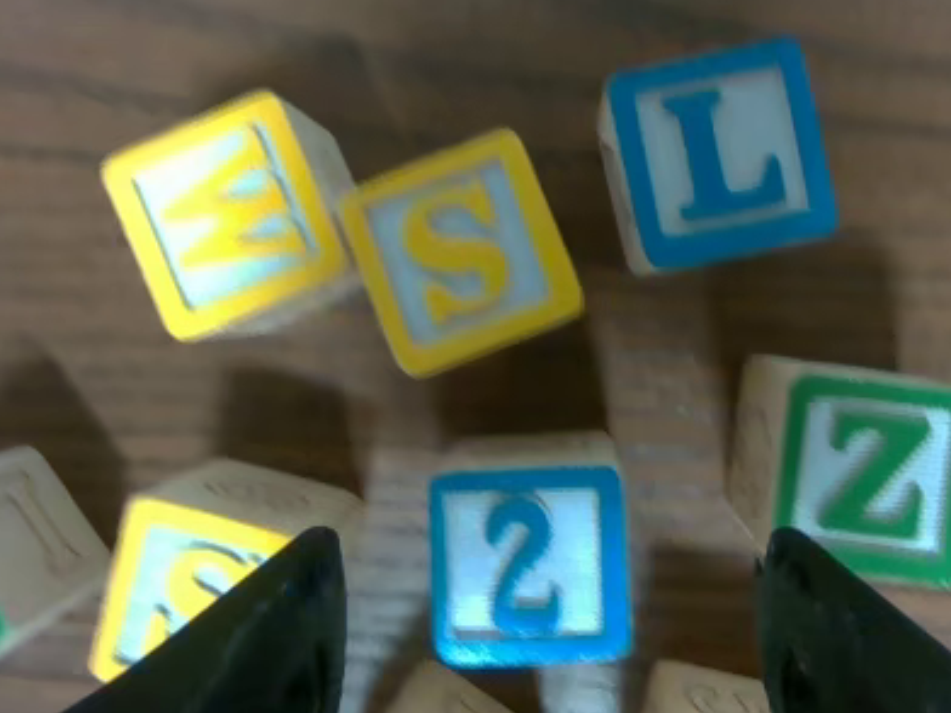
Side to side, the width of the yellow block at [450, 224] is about 3.0 cm.
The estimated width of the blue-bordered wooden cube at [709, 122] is 3.2 cm.
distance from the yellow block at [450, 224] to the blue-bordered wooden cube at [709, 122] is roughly 4.2 cm
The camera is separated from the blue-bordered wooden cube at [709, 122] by 11.9 cm.
